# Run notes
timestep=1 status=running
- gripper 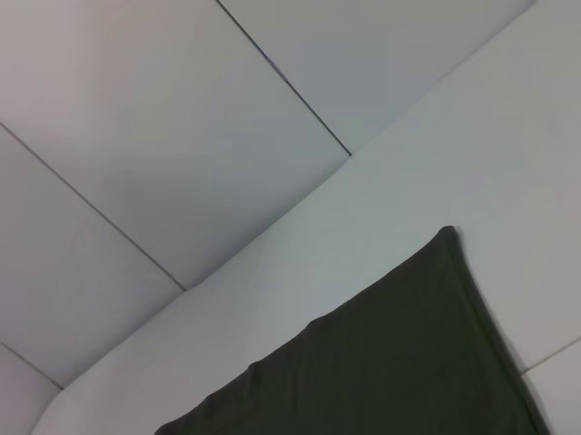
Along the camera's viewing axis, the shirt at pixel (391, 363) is 427 mm out.
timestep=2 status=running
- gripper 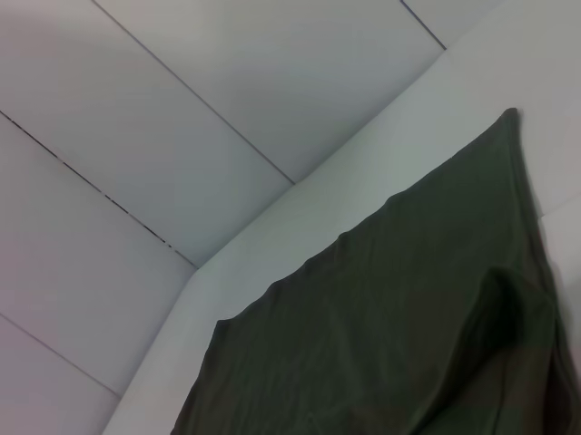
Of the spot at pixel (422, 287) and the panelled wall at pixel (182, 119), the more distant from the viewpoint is the panelled wall at pixel (182, 119).
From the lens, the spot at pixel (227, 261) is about 1183 mm away.
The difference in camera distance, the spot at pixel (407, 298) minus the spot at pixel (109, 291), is -747 mm.
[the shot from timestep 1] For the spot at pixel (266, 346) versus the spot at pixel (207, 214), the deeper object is the spot at pixel (207, 214).
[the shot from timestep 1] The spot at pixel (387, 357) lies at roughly 436 mm from the camera.
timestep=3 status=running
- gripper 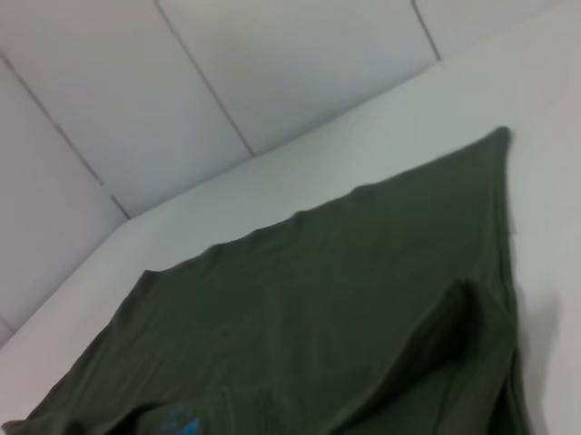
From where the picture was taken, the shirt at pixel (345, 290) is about 460 mm away.
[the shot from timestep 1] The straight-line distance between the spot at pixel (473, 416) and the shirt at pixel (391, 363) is 98 mm.
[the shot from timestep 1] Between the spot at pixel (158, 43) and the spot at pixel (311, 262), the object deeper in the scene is the spot at pixel (158, 43).
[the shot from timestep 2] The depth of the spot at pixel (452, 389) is 356 mm.
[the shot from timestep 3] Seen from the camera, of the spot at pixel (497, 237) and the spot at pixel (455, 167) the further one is the spot at pixel (455, 167).
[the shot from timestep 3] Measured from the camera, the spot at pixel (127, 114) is 1174 mm away.
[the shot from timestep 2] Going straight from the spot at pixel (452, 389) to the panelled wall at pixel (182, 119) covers 926 mm.
